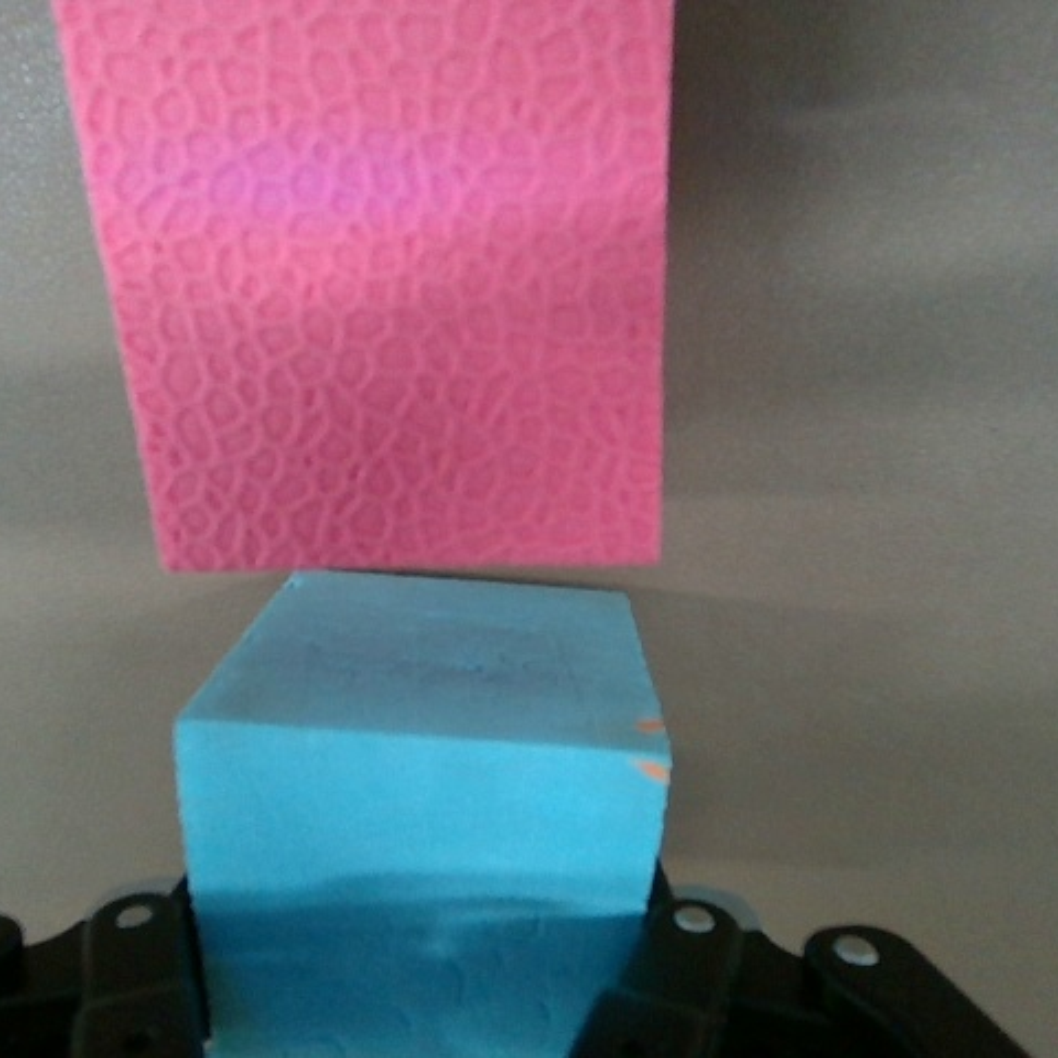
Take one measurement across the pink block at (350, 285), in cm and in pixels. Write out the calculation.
Actual span ≈ 5.7 cm
Endpoints: (109, 285), (662, 285)
Span in the image = 662 - 109 = 553 px
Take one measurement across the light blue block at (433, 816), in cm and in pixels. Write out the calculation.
Actual span ≈ 6.0 cm
Endpoints: (182, 813), (663, 819)
Span in the image = √((663 - 182)² + (819 - 813)²) = 481 px
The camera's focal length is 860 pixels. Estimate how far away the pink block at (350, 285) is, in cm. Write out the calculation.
Depth = focal length · actual span / span in the image = 860 · 5.7 / 553 = 8.9 cm
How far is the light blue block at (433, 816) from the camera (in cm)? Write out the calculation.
Depth = focal length · actual span / span in the image = 860 · 6.0 / 481 = 10.7 cm
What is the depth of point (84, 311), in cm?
14.7
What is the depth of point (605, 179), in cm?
8.3
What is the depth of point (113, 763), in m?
0.181
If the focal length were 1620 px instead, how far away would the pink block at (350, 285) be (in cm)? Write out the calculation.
Depth = focal length · actual span / span in the image = 1620 · 5.7 / 553 = 16.7 cm
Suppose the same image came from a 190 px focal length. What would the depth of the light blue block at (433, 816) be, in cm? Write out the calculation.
Depth = focal length · actual span / span in the image = 190 · 6.0 / 481 = 2.4 cm
